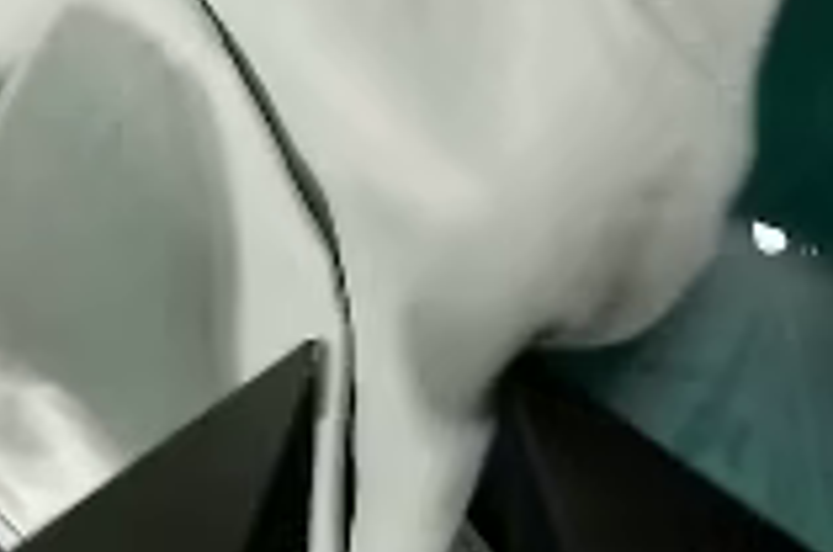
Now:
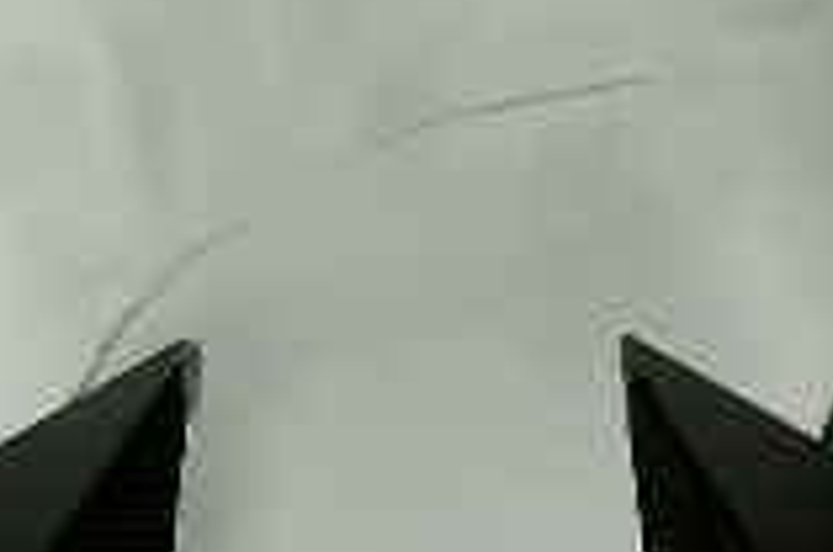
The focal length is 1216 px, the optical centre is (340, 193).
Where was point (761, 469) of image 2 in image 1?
on the gripper
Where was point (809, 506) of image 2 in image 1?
on the gripper
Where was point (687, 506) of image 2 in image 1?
on the gripper
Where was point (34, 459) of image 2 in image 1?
on the gripper
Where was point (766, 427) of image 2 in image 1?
on the gripper
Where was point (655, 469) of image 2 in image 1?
on the gripper
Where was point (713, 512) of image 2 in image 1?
on the gripper
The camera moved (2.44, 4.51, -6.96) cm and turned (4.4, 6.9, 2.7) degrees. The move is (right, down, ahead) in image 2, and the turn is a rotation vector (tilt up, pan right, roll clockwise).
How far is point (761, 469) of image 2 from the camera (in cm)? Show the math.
Same point in image 1: it moves with the camera, so can't triangulate
Depth by eye ≈ 12.9 cm
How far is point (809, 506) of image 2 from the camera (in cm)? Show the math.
Same point in image 1: it moves with the camera, so can't triangulate
Depth by eye ≈ 11.9 cm
